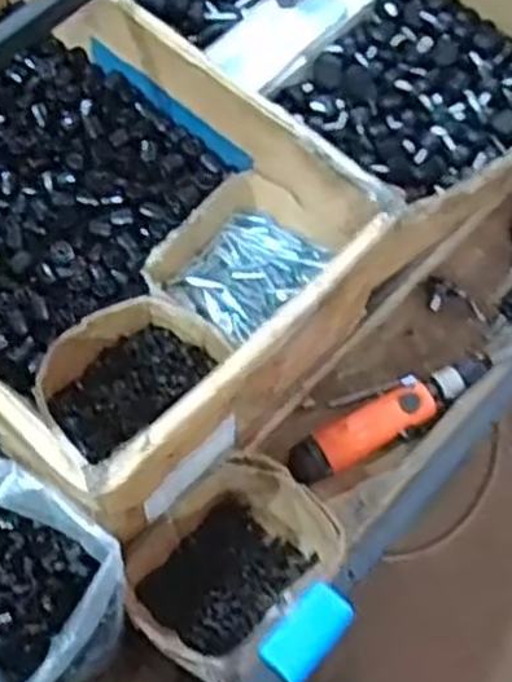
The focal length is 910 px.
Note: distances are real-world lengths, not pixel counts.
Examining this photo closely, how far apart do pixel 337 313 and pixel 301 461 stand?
0.150m

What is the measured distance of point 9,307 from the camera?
820 mm

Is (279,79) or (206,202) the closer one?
(206,202)

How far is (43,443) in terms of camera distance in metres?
0.617

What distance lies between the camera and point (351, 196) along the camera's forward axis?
755 millimetres

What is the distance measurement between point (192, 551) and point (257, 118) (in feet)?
1.253

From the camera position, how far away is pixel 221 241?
87.3 cm

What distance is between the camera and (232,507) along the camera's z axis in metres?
0.798

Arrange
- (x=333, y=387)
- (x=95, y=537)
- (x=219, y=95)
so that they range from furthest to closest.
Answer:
(x=333, y=387), (x=219, y=95), (x=95, y=537)

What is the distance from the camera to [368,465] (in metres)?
0.865

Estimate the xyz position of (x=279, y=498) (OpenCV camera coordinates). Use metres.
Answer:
(0.019, 0.134, 0.782)

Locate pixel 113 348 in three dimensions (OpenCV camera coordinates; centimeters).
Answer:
(-12.8, 0.7, 80.8)

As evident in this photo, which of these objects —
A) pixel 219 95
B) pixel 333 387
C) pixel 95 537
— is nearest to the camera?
pixel 95 537

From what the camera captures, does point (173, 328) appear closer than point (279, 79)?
Yes

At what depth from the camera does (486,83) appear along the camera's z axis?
94.5 centimetres

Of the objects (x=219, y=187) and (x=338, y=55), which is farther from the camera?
(x=338, y=55)

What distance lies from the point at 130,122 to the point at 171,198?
0.094 meters

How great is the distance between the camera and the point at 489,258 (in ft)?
3.153

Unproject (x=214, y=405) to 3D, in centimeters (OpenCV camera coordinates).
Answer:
(-3.0, 4.7, 66.2)

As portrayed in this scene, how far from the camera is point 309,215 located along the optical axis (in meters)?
0.840

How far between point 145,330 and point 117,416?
85 mm

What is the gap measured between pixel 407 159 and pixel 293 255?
158 millimetres

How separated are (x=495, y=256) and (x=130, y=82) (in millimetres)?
417
